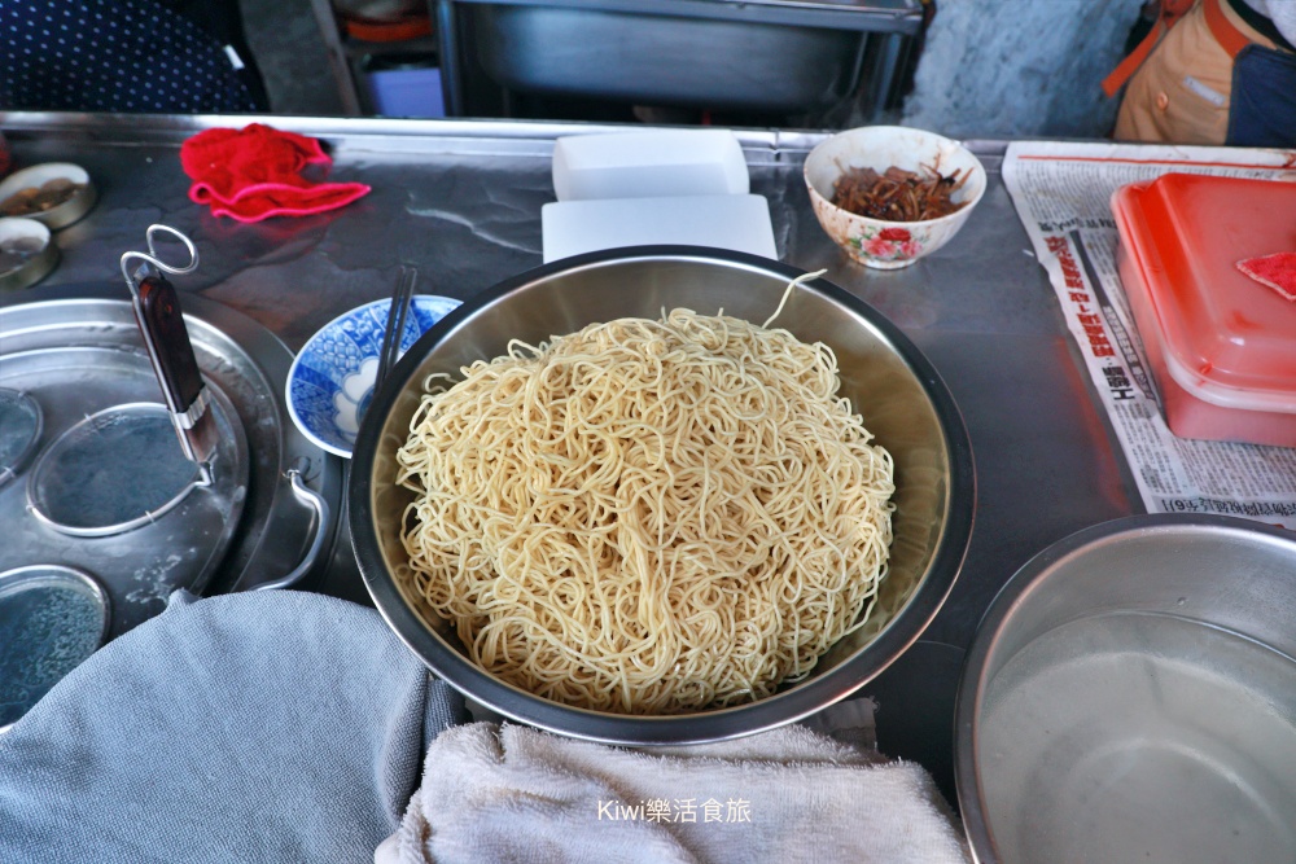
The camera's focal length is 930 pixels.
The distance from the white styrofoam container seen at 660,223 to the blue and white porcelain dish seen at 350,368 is 27.2 centimetres.
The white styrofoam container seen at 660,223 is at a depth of 75.8 centimetres.
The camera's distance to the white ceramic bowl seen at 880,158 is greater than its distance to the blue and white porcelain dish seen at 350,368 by 10.7 centimetres.
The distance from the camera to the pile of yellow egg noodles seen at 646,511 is 54.2 centimetres.
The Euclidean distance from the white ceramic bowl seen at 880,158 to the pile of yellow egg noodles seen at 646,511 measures 41.4 centimetres.
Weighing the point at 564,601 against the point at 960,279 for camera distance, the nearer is the point at 564,601.
